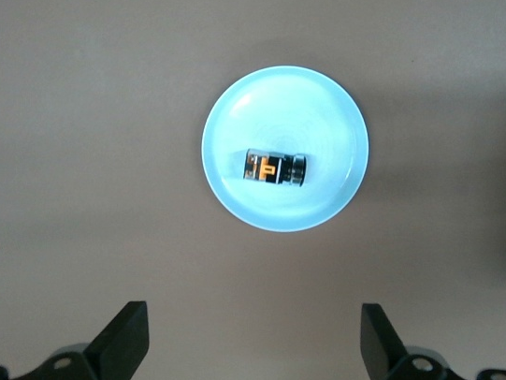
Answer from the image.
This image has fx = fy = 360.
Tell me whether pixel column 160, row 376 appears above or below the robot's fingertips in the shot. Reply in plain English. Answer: Pixel column 160, row 376 appears below the robot's fingertips in the shot.
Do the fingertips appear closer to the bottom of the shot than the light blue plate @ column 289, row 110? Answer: Yes.
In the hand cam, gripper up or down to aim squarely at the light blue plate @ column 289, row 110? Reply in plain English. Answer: In the wrist camera frame, the gripper points at the light blue plate by going up.
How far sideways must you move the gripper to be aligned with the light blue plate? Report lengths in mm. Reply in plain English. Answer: Relative to the jaws, the side-to-side position of the light blue plate is 24 mm to the right.
